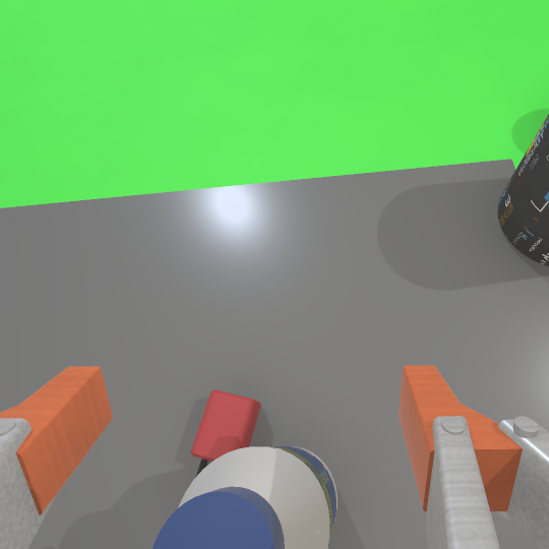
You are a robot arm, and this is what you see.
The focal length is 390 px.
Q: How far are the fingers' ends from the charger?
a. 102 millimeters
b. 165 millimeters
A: a. 102 millimeters
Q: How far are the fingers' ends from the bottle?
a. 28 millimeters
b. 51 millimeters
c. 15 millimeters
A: a. 28 millimeters
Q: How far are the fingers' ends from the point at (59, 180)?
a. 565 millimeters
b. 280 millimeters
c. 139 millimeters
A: b. 280 millimeters
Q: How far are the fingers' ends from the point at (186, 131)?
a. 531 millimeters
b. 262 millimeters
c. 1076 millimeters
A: b. 262 millimeters
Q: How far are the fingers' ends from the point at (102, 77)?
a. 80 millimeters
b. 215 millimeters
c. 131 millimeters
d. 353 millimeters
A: d. 353 millimeters
